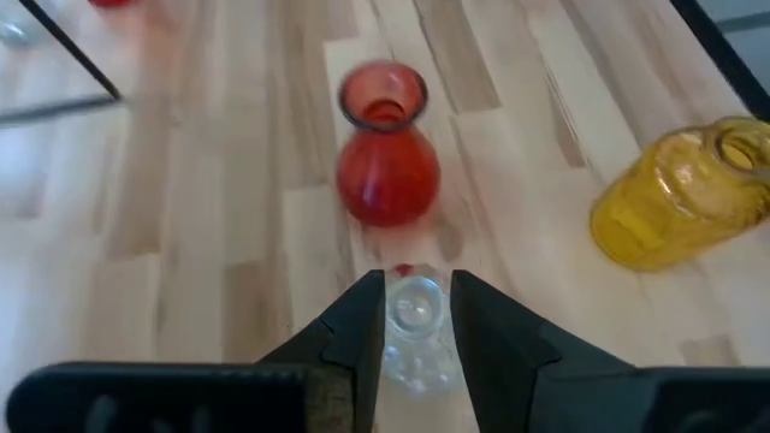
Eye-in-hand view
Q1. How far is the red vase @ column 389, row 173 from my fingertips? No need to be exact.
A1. About 12 cm.

